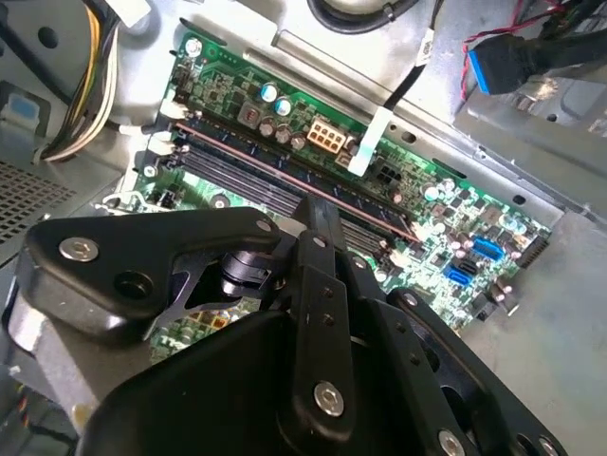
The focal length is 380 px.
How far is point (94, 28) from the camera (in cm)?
18.2
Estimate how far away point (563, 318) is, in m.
0.209
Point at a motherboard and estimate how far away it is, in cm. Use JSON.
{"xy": [256, 142], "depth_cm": 19.7}
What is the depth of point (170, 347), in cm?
27.9
